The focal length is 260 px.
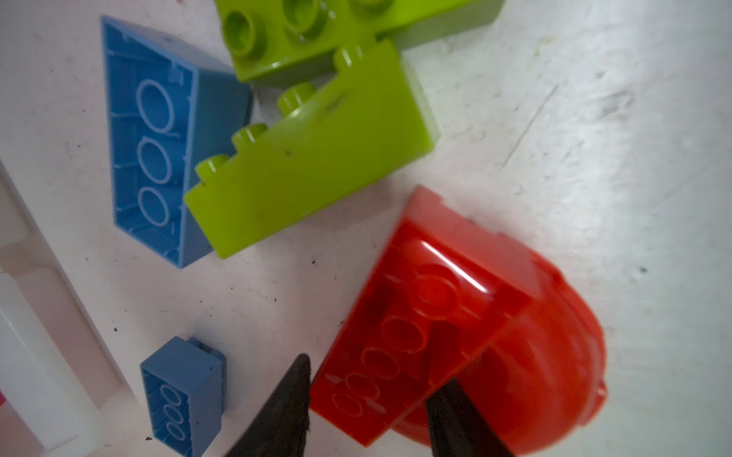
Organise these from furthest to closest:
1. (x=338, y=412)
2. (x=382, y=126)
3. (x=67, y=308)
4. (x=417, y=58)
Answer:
(x=67, y=308), (x=338, y=412), (x=417, y=58), (x=382, y=126)

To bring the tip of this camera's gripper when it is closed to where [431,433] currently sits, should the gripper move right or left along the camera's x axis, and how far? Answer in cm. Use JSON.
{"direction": "right", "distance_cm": 2.2}

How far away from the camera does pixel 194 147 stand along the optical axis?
0.072 m

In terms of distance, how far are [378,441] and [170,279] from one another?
0.438 feet

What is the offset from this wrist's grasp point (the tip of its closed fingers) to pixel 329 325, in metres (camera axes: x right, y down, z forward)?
(-0.016, -0.010, 0.018)

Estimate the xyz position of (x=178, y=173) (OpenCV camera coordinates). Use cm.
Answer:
(-6.0, -1.5, 8.1)

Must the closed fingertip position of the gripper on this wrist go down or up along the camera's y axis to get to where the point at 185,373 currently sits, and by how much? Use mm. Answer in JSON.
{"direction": "down", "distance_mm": 19}

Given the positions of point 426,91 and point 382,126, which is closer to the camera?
point 382,126

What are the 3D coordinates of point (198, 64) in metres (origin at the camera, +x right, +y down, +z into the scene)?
(-0.044, -0.039, 0.066)

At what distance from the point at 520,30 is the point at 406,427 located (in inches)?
4.89

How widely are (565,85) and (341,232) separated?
7.4cm

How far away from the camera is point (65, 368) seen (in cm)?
15.5

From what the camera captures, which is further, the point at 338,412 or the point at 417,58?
the point at 338,412

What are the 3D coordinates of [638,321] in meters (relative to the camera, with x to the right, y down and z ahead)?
(0.078, 0.026, 0.074)

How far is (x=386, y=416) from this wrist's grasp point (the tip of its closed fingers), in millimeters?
16

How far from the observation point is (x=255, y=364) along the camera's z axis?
0.138 meters

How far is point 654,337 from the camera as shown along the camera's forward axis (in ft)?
0.244

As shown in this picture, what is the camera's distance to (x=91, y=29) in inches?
3.83

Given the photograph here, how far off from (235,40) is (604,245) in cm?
10.8

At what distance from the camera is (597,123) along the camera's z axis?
2.44 inches

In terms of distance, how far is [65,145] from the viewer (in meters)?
0.125

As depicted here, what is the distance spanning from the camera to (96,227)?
0.140m

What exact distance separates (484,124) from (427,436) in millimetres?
104

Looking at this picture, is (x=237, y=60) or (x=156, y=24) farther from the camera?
(x=156, y=24)

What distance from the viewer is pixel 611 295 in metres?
0.074

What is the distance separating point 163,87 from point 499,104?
0.090 meters

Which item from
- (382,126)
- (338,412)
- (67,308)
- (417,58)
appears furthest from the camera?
(67,308)
